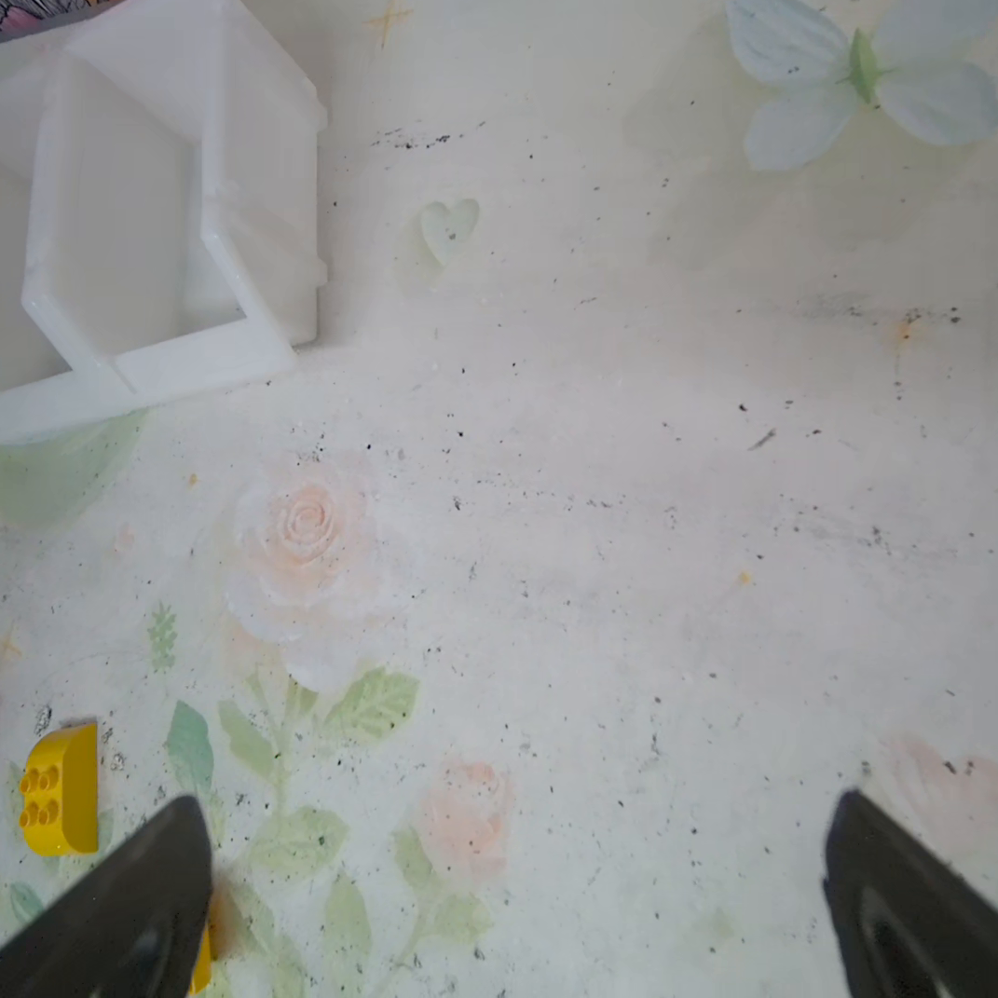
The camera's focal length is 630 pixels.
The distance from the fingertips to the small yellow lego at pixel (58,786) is 14 inches.
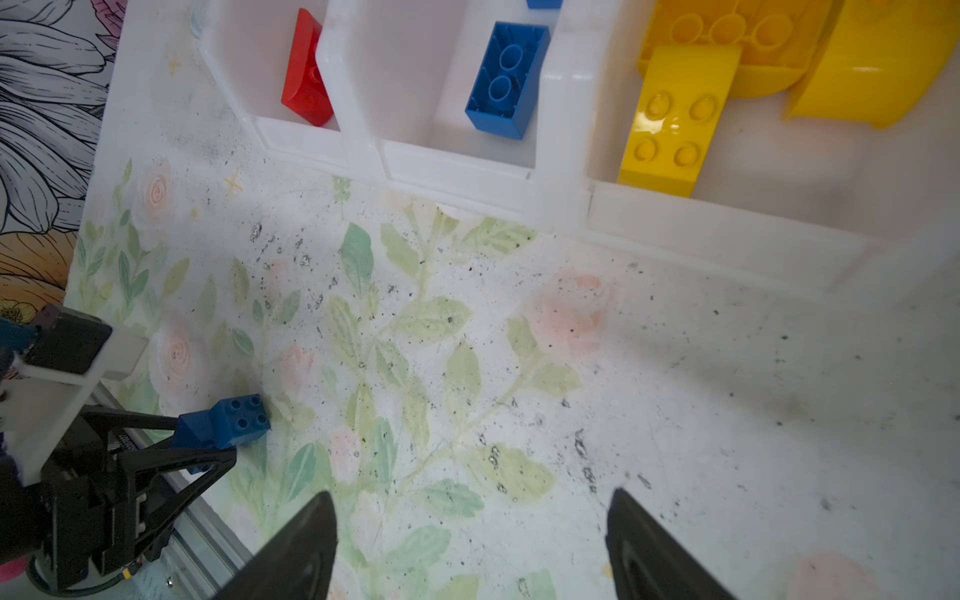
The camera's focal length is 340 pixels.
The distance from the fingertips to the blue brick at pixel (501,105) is 7 inches.
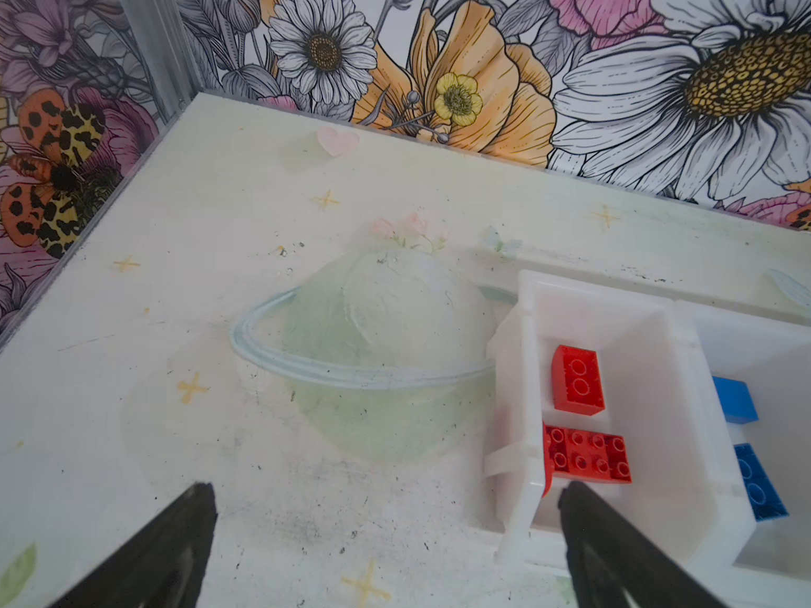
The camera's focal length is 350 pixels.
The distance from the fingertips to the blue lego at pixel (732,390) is 15 inches.
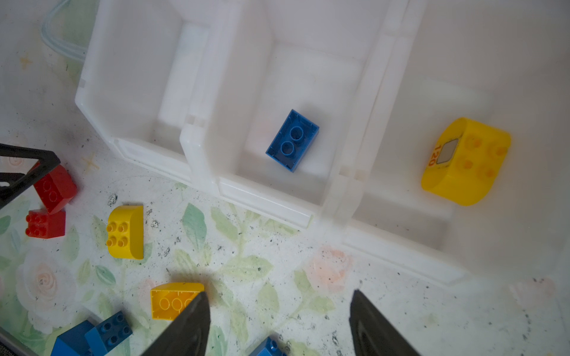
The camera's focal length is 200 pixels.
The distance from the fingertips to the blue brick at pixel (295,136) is 6 inches.
